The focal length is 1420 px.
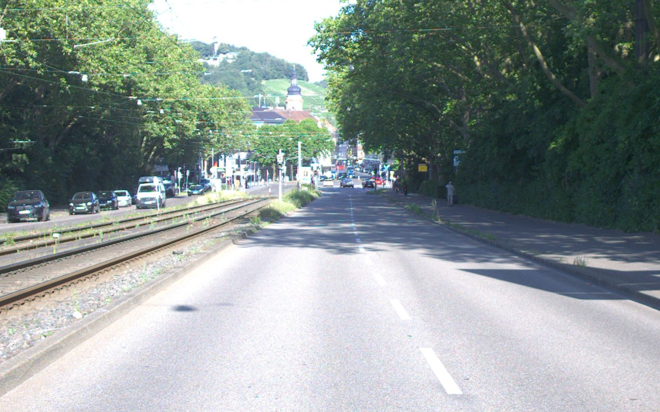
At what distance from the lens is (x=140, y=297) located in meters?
17.7

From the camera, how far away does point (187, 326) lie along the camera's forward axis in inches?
598

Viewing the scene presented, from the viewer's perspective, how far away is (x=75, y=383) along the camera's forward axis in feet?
35.6

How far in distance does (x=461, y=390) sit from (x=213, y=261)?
56.0 ft

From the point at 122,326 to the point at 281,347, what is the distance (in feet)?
8.04

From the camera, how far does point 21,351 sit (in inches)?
464

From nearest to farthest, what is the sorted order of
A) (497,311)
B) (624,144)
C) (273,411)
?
1. (273,411)
2. (497,311)
3. (624,144)

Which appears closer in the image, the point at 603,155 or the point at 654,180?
the point at 654,180

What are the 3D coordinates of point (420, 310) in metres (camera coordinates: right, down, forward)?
(1.11, 1.27, 17.42)

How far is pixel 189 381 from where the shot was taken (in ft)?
36.1

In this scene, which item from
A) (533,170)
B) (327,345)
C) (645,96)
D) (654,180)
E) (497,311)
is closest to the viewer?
(327,345)

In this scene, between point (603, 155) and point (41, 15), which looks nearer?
point (603, 155)

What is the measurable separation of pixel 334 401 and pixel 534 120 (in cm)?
5209

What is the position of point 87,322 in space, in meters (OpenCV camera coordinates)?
(-2.40, 1.14, 14.09)

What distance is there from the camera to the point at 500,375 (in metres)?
11.6

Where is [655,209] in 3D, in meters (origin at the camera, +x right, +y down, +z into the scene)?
(8.92, 0.10, 38.95)

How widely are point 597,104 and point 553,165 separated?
16158 mm

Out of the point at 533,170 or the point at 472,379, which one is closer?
the point at 472,379

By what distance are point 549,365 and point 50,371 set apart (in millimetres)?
4218

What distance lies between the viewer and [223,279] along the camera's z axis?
22599 millimetres

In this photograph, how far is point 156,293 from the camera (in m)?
19.0

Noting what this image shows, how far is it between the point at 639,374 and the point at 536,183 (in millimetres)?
55022

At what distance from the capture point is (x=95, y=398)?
10.1 metres
